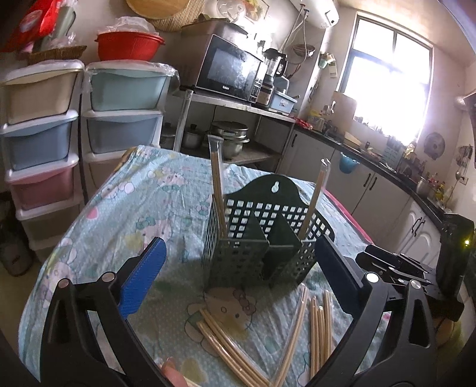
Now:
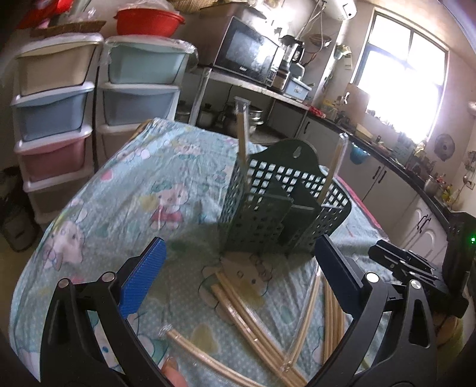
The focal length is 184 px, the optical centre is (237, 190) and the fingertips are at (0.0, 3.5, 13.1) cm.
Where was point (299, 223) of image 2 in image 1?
[280, 258]
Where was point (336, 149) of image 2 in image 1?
[319, 175]
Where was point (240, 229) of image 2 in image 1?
[221, 268]
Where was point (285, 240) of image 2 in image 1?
[267, 274]
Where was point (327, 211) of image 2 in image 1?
[307, 245]
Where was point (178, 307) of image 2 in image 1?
[167, 343]
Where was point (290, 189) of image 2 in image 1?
[270, 223]
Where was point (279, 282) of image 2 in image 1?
[263, 314]
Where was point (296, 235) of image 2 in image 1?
[278, 269]
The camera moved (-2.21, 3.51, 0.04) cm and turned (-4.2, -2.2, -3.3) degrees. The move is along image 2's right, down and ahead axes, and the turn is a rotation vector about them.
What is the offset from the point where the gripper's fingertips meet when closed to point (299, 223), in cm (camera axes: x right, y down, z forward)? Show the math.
In image 1: (280, 258)
Lens distortion: too large to triangulate
Estimated depth ~ 23.5 cm
Right of the camera ~ 8.4 cm
Down from the camera ~ 4.5 cm
From the fingertips = (right, down, depth) - fingertips = (8.4, 4.5, 23.5) - (0.0, 3.5, 13.1) = (8.4, 1.0, 10.4) cm
Would closing now pinch that exact spot? no
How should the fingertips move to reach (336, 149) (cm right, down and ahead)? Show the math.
In image 1: (319, 175)
Lens distortion: too large to triangulate
Estimated depth ~ 27.7 cm
Right of the camera ~ 17.1 cm
Down from the camera ~ -6.9 cm
From the fingertips = (right, down, depth) - fingertips = (17.1, -6.9, 27.7) - (0.0, 3.5, 13.1) = (17.1, -10.4, 14.6) cm
Would closing now pinch that exact spot? no
